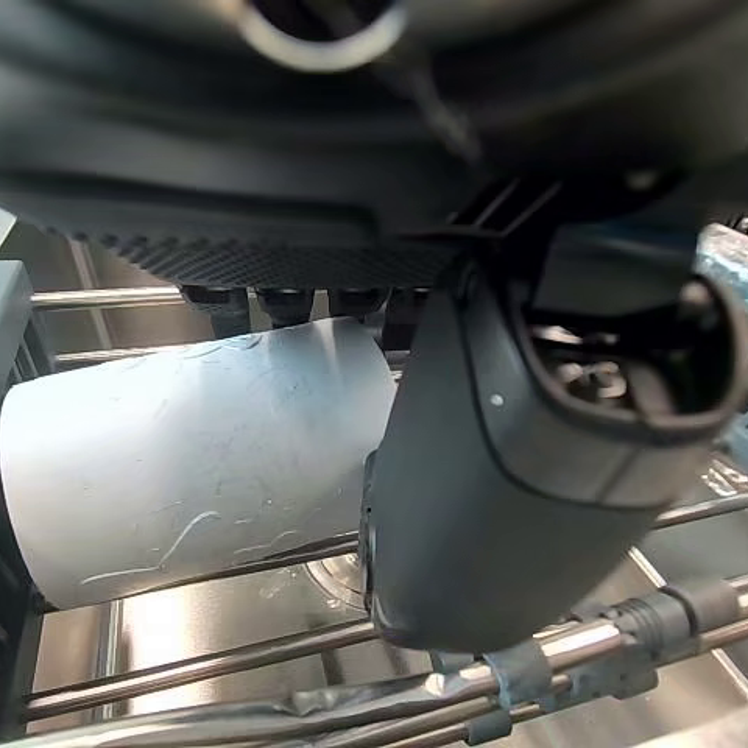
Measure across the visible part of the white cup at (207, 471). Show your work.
True size: about 5.8 cm
Endpoints: (180, 349), (229, 570)
Size in pixels = sqrt((229 - 180)^2 + (570 - 349)^2) = 226 px
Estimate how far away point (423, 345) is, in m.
0.066
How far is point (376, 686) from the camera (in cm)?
11.1
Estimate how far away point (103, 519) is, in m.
0.104
